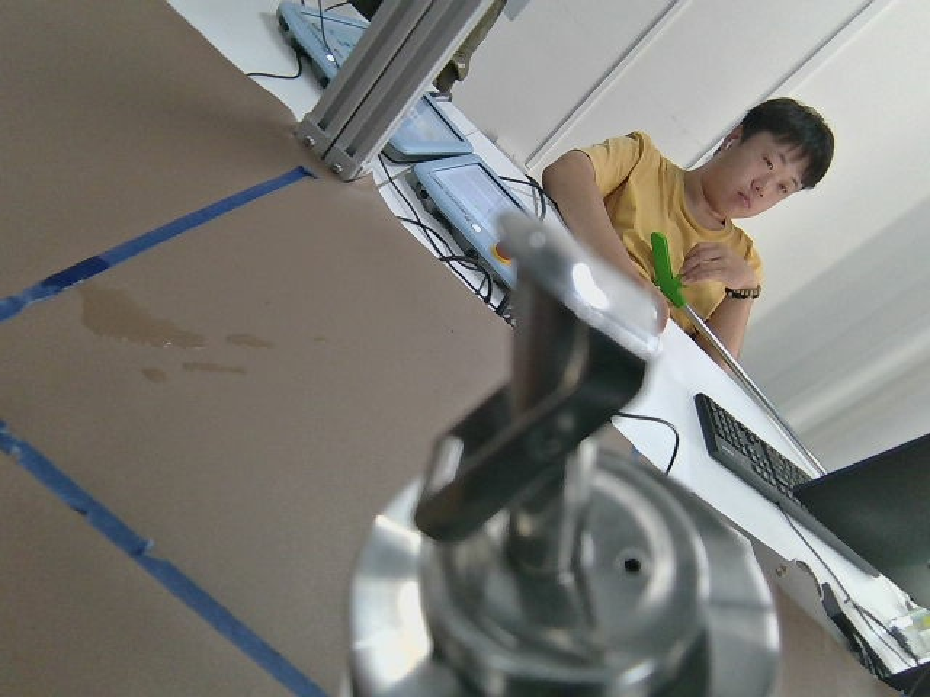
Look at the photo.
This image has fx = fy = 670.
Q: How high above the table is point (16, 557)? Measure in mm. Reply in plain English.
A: Measured up from the table, point (16, 557) is at 0 millimetres.
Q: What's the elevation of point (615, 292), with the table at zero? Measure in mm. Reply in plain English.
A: Measured up from the table, point (615, 292) is at 251 millimetres.
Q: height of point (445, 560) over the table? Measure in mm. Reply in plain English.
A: Measured up from the table, point (445, 560) is at 172 millimetres.
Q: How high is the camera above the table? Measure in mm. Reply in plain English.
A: The camera is 297 millimetres above the table.
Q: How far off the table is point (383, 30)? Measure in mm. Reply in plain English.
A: Measured up from the table, point (383, 30) is at 129 millimetres.
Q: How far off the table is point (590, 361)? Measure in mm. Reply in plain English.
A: Point (590, 361) is 241 millimetres above the table.
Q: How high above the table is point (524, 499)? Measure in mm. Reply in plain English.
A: Point (524, 499) is 204 millimetres above the table.
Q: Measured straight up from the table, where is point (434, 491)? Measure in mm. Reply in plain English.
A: Measured up from the table, point (434, 491) is at 190 millimetres.
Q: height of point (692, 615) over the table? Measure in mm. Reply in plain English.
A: Measured up from the table, point (692, 615) is at 210 millimetres.
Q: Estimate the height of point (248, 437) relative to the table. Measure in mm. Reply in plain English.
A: Measured up from the table, point (248, 437) is at 0 millimetres.
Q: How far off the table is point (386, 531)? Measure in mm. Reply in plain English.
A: Measured up from the table, point (386, 531) is at 153 millimetres.
